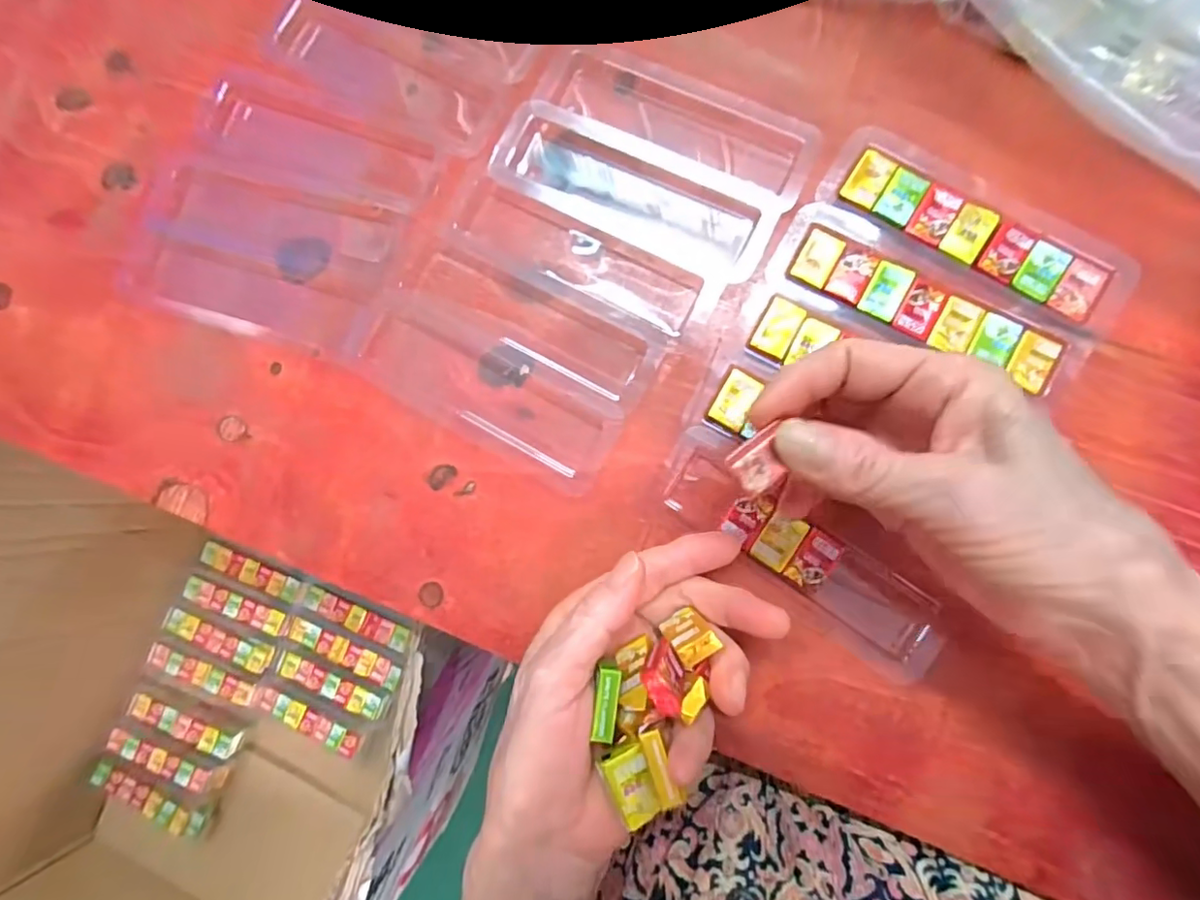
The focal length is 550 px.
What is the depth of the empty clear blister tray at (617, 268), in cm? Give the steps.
Endpoints: (713, 87), (474, 440)
Actual size ~ 20.7 cm
Apparent size = sqrt((713 - 474)**2 + (440 - 87)**2) = 426 px
Depth = focal length * actual size / apparent size = 550 * 20.7 / 426 = 26.7 cm
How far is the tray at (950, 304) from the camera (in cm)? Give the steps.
Endpoints: (1073, 226), (849, 644)
Actual size ~ 21.3 cm
Apparent size = sqrt((1073 - 849)**2 + (644 - 226)**2) = 474 px
Depth = focal length * actual size / apparent size = 550 * 21.3 / 474 = 24.7 cm
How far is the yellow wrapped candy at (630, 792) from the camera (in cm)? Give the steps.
Endpoints: (615, 748), (645, 824)
Actual size ~ 2.9 cm
Apparent size = sqrt((645 - 615)**2 + (824 - 748)**2) = 82 px
Depth = focal length * actual size / apparent size = 550 * 2.9 / 82 = 19.5 cm
